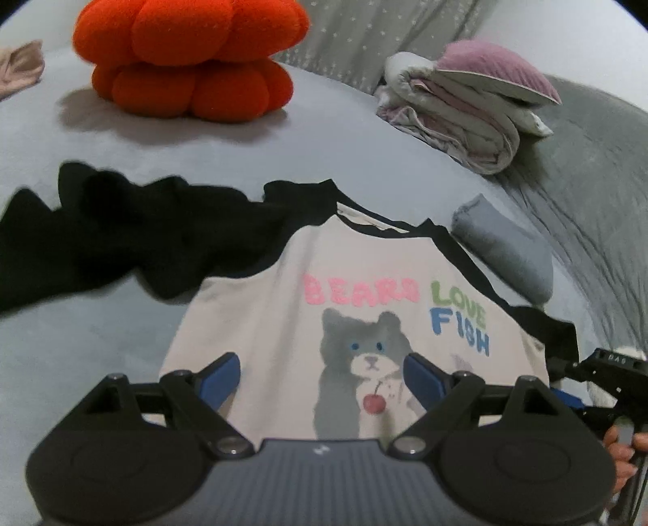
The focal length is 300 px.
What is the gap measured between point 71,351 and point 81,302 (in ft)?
0.11

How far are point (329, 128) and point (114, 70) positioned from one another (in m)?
0.40

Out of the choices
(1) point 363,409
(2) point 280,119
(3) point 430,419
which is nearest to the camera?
(3) point 430,419

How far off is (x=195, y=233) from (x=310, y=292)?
9.1 cm

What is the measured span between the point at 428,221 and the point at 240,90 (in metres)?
0.31

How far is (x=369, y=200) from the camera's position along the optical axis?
36.7 centimetres

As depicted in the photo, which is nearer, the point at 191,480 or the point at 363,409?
the point at 191,480

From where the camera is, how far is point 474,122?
0.76 metres

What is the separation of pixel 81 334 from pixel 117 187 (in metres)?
0.09

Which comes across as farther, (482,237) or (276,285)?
(482,237)

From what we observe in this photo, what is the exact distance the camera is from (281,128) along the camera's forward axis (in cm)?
43.1

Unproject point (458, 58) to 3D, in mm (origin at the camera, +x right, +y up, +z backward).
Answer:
(384, 642, -609)

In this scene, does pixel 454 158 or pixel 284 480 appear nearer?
pixel 284 480

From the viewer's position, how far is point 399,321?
0.751 feet

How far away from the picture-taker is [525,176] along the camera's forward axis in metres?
0.80

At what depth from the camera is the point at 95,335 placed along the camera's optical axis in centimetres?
13.3

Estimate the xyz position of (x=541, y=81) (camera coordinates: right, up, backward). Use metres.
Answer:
(0.612, 0.571, -0.529)

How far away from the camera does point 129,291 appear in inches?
6.33

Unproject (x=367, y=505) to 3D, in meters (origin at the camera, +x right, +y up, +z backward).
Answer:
(0.008, -0.039, -0.043)

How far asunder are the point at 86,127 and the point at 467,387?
43.9cm

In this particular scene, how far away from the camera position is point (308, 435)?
148mm

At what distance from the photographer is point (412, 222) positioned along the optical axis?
0.38 metres

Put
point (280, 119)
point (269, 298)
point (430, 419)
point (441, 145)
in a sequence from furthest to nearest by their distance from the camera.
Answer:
1. point (441, 145)
2. point (280, 119)
3. point (269, 298)
4. point (430, 419)
